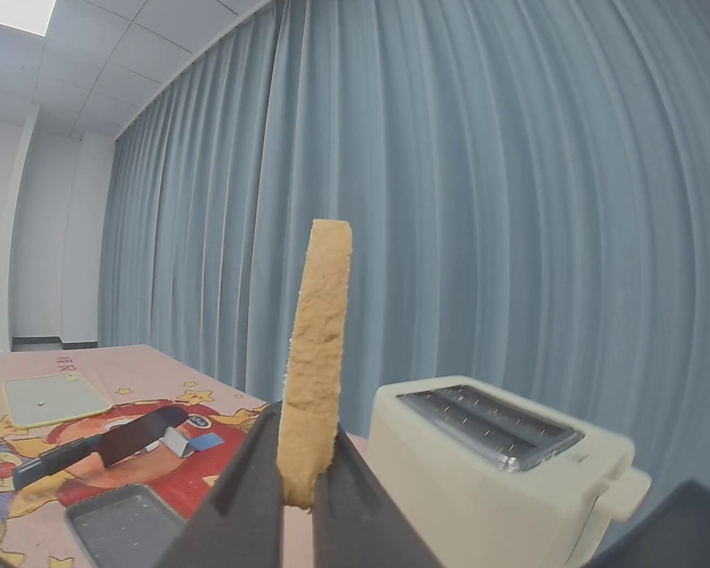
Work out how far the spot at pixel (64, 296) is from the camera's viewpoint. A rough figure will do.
Around 239 centimeters.
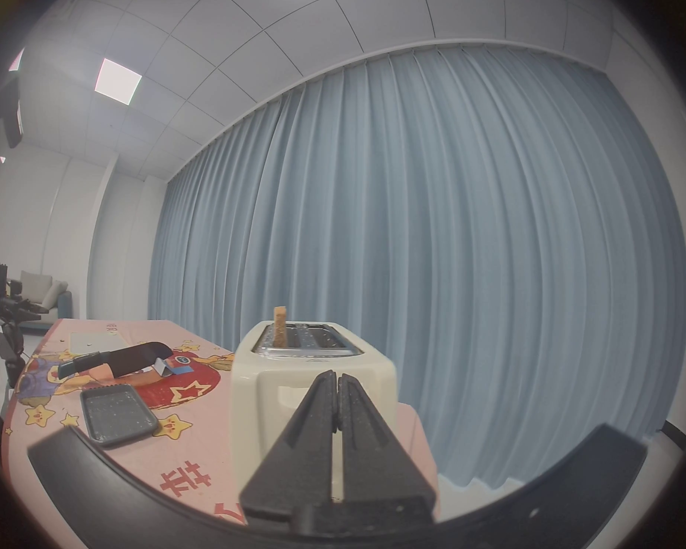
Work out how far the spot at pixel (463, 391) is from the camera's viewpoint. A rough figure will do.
Around 67 centimeters.
